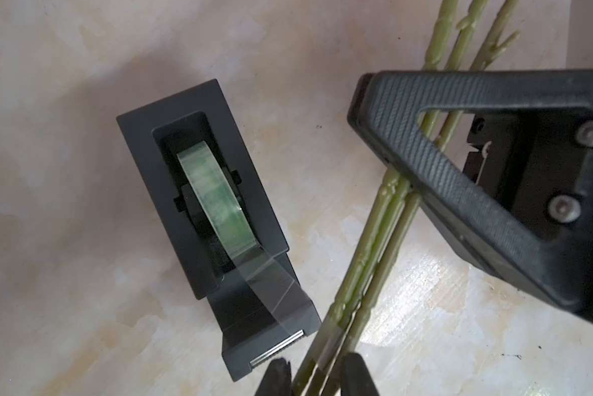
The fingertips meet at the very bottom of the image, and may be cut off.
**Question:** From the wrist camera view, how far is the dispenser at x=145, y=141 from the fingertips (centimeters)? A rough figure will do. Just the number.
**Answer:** 10

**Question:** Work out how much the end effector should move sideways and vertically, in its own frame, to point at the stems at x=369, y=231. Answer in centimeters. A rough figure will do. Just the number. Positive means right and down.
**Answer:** [2, -3]

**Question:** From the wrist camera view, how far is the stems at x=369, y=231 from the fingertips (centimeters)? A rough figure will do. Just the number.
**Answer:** 4

